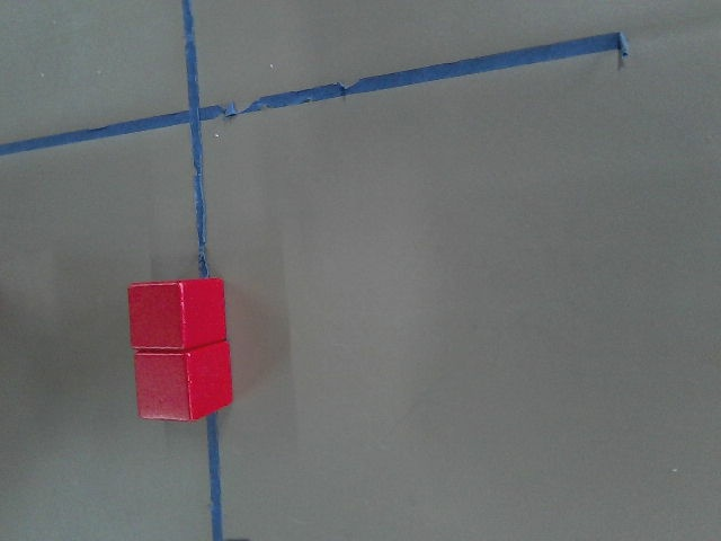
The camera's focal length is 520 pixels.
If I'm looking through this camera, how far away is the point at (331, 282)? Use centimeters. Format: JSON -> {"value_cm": 38.3}
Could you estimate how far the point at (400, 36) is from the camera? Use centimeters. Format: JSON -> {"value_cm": 35.9}
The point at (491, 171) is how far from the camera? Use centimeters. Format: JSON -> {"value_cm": 34.2}
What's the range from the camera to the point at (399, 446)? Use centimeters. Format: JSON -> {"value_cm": 36.9}
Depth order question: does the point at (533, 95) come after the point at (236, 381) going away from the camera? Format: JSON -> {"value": false}
